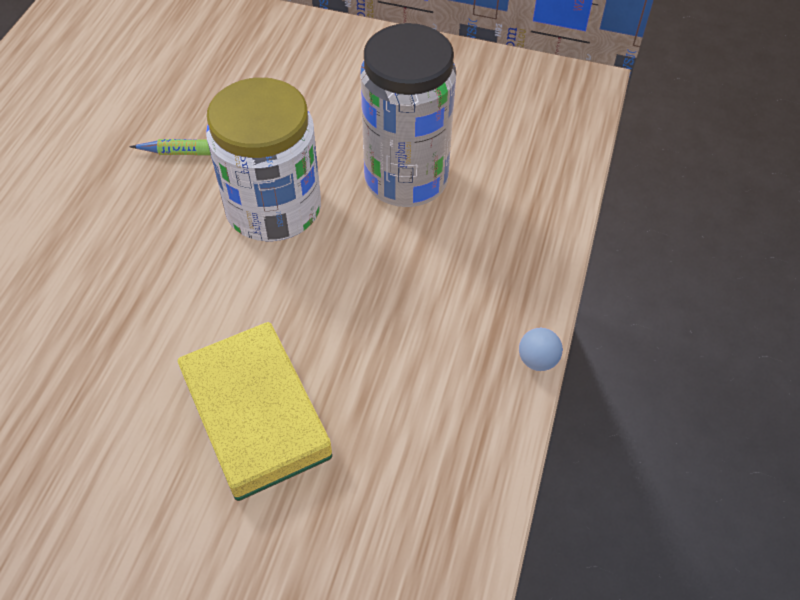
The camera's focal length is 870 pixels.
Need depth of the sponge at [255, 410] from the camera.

610 mm

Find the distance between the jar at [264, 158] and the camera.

649 mm

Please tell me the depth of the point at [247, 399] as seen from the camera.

615 mm

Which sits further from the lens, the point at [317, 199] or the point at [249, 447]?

the point at [317, 199]

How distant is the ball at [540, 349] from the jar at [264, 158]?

250 mm

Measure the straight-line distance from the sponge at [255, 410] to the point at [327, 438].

56 mm

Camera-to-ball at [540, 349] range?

636 mm

